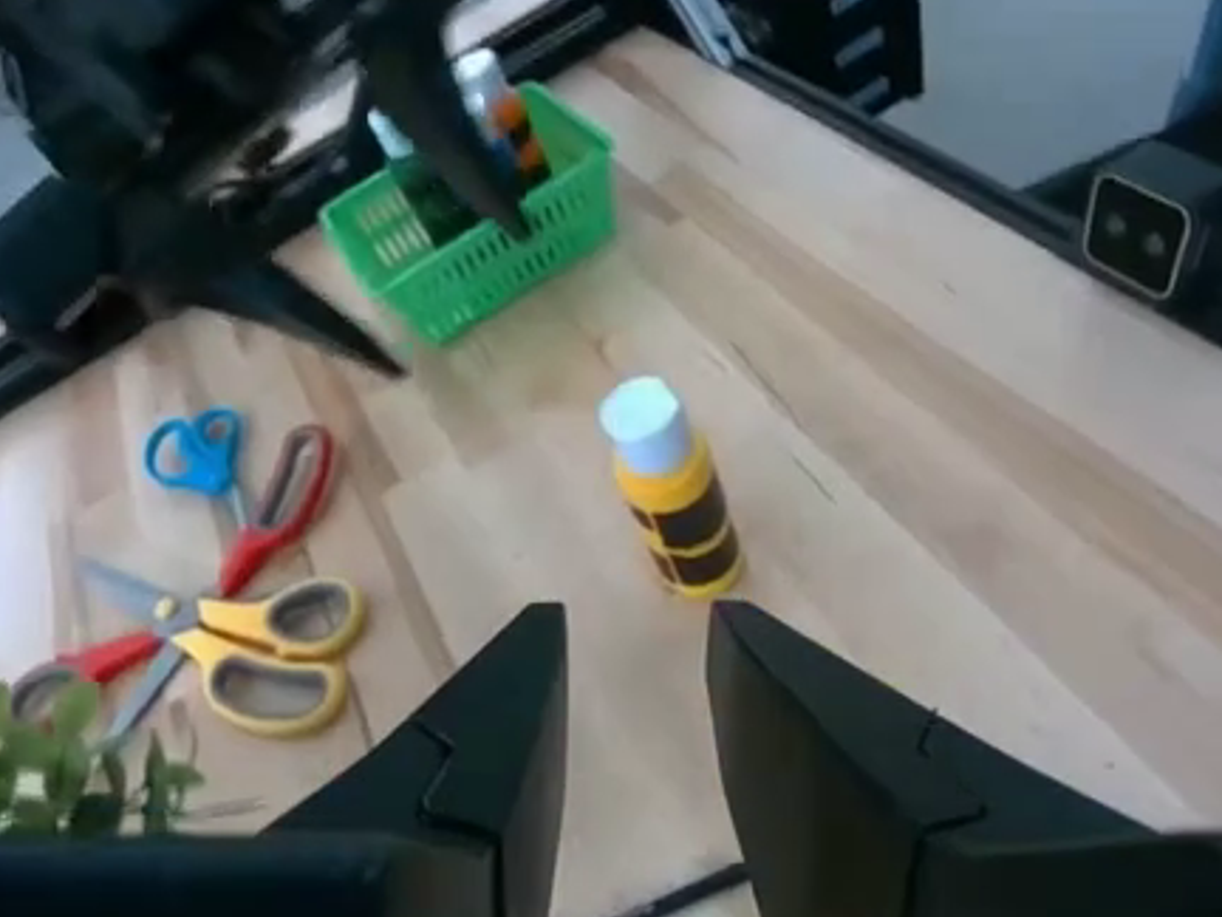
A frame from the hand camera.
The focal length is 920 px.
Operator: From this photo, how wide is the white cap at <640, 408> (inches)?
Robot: I'd put it at 1.0 in.
